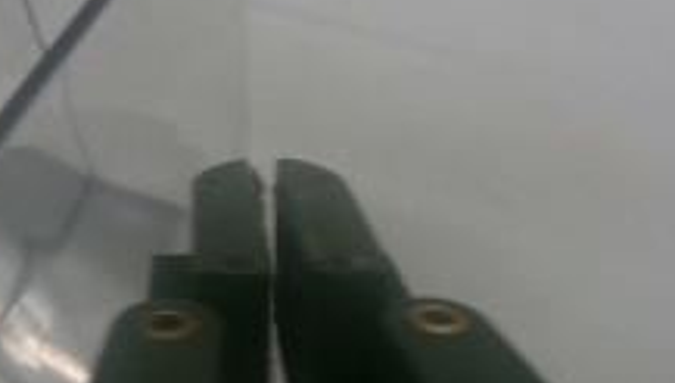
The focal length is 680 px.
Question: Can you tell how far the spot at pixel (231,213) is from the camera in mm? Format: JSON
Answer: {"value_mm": 91}

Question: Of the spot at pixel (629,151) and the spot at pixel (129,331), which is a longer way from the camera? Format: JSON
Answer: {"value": "spot at pixel (629,151)"}

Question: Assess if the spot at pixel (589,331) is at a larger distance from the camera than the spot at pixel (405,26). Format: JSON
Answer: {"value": false}

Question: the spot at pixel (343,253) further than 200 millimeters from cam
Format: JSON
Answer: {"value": false}

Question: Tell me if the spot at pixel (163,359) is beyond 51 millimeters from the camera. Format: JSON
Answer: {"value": true}

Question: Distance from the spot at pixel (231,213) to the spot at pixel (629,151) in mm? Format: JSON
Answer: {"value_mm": 112}

